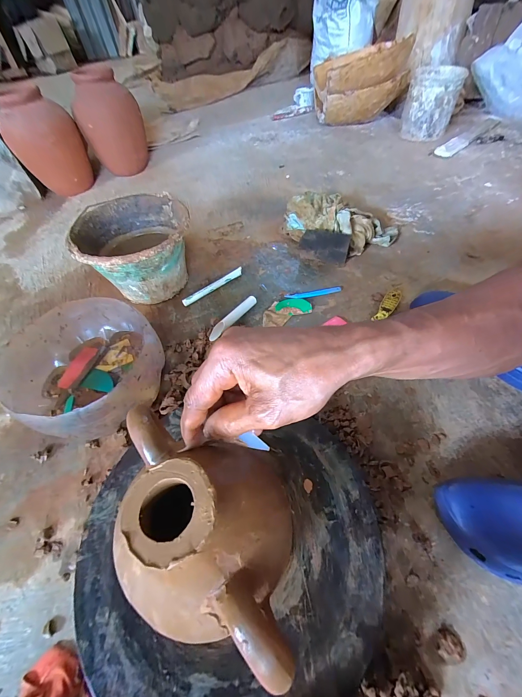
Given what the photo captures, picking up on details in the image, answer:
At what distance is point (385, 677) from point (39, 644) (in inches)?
16.23

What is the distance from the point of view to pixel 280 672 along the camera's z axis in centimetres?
15.8

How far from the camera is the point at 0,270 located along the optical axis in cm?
83.3

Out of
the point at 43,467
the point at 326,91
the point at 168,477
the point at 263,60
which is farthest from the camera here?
the point at 263,60

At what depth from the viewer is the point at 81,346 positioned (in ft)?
1.92

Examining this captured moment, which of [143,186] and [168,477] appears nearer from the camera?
[168,477]

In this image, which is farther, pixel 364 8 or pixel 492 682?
pixel 364 8

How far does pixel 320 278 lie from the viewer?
2.281 ft

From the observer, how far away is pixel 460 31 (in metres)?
1.16

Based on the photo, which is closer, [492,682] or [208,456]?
[208,456]

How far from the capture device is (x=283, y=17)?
162.8 centimetres

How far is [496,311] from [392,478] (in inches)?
11.47

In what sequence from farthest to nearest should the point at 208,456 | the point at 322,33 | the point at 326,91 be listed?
1. the point at 322,33
2. the point at 326,91
3. the point at 208,456

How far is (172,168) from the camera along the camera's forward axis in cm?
108.6

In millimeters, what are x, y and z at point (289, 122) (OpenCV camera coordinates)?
(133, -1057, 1313)

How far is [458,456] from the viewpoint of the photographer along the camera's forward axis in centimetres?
44.0

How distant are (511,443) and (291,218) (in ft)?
2.25

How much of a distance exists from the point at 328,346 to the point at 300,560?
0.26 metres

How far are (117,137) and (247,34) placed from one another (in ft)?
4.05

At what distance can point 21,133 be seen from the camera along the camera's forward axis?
0.88 m

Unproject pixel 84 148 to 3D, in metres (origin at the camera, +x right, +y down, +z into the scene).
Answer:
(-0.639, -0.723, 1.015)

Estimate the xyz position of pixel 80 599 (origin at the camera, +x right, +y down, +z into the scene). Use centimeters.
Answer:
(-19.7, 27.3, 30.6)

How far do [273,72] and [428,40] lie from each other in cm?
100.9
